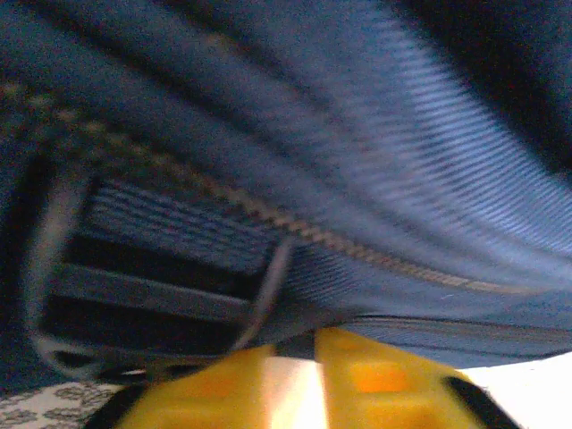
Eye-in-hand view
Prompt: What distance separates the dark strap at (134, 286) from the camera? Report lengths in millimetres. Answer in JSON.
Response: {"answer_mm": 56}

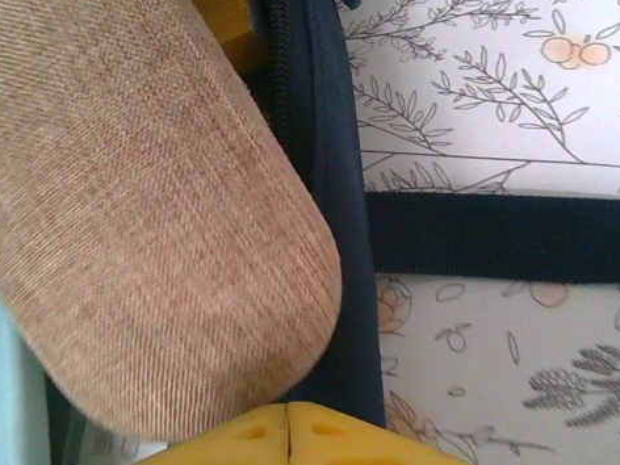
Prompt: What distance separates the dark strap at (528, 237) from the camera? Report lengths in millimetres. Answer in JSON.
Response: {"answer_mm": 148}

